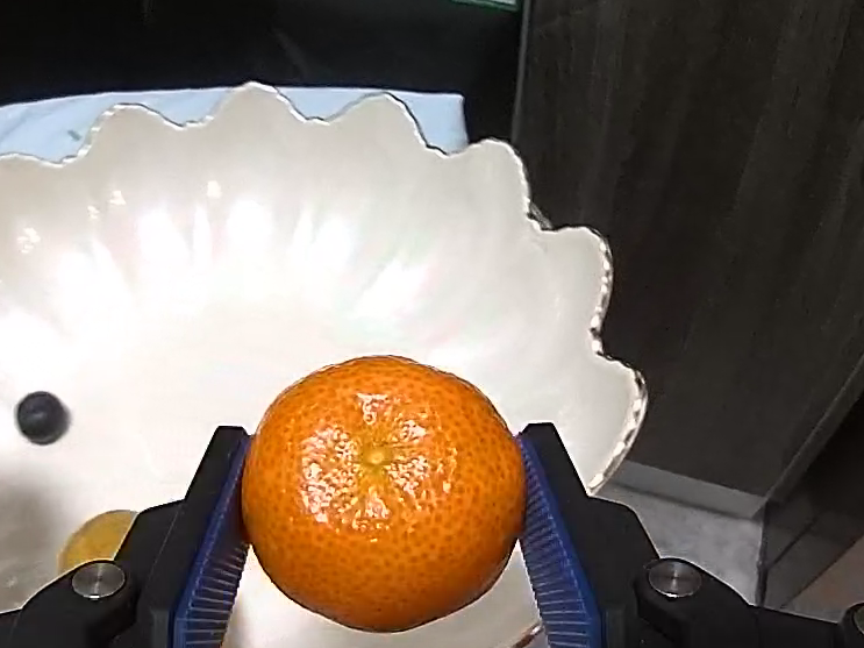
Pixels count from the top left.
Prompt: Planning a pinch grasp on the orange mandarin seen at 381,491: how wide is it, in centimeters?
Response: 4 cm

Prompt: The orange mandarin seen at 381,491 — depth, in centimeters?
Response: 9 cm

